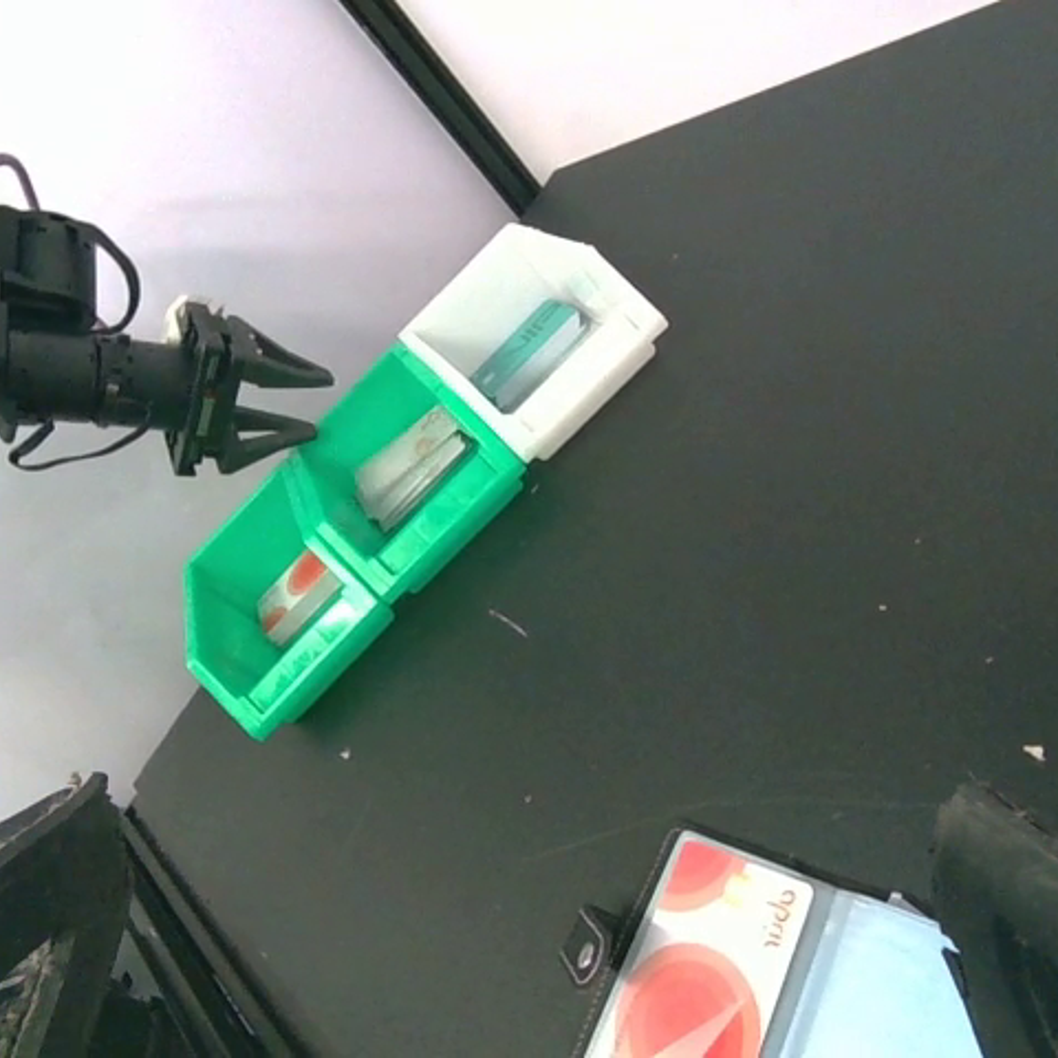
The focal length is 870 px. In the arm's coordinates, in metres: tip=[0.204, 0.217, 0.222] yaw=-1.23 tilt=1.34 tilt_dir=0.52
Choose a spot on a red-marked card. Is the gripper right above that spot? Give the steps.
Red-marked card: pixel (697, 990)
Spot straight below the gripper: below the picture
Gap right in the picture ≈ -0.088 m
Gap up in the picture ≈ 0.061 m
Picture right, in the arm's axes = (cos(yaw), sin(yaw)) = (cos(-1.23), sin(-1.23)) = (0.334, -0.942)
Picture up, in the arm's axes = (-sin(yaw), cos(yaw)) = (0.942, 0.334)
Move = gap right × picture right + gap up × picture up = -0.088 × (0.334, -0.942) + 0.061 × (0.942, 0.334) = (0.028, 0.103) m
New position = tip + move = (0.204, 0.217) + (0.028, 0.103) = (0.232, 0.320) m
Distance to move = √(0.028² + 0.103²) = 0.107 m
Lined up (within 0.02 m)? 0.107 ≥ 0.02, so no
